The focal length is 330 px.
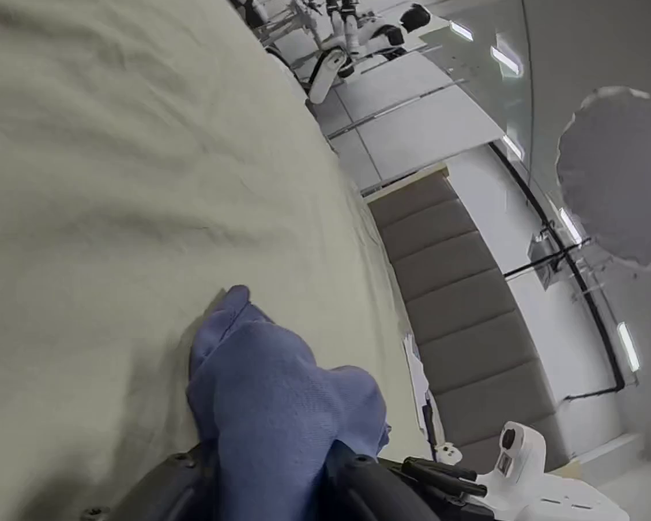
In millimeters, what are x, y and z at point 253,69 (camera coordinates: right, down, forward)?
(-104, -314, 472)

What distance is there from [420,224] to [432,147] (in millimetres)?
1979

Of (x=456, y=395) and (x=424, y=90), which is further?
(x=424, y=90)

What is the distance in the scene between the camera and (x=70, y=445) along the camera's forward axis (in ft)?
0.181

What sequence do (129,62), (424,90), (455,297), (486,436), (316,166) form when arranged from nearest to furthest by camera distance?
1. (129,62)
2. (316,166)
3. (486,436)
4. (455,297)
5. (424,90)

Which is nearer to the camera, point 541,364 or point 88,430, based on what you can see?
point 88,430

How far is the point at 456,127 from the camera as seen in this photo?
2.819 m

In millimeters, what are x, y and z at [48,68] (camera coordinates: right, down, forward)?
(-108, -85, 87)

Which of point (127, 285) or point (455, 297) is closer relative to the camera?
point (127, 285)

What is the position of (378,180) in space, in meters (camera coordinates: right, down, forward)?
(0.486, -0.724, 2.905)

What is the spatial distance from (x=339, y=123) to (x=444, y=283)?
9.961 feet

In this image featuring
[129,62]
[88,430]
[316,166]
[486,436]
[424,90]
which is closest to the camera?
[88,430]

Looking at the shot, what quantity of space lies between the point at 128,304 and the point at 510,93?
9.845m

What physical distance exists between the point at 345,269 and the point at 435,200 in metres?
0.896

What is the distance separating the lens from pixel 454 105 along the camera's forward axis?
2.983 meters

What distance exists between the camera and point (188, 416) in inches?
3.42

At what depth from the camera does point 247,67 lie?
0.439 metres

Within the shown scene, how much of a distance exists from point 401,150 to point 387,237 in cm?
205.8

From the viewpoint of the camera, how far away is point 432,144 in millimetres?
2843

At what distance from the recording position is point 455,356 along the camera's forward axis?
902 mm

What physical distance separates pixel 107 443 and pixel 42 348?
32mm

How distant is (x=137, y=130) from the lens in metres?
0.135

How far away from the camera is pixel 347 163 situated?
10.477 feet
